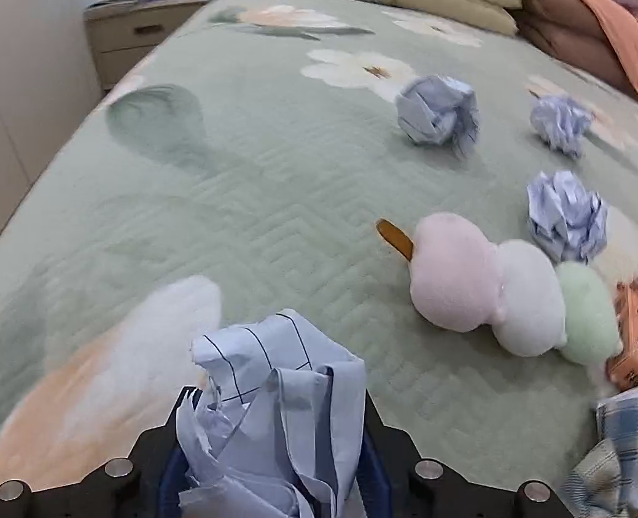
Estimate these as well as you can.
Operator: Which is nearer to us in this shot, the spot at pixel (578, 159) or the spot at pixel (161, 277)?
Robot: the spot at pixel (161, 277)
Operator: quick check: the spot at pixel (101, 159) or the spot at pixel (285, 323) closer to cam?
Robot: the spot at pixel (285, 323)
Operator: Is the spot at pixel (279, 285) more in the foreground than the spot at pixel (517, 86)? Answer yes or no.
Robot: yes
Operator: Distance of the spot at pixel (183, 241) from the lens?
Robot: roughly 169 mm
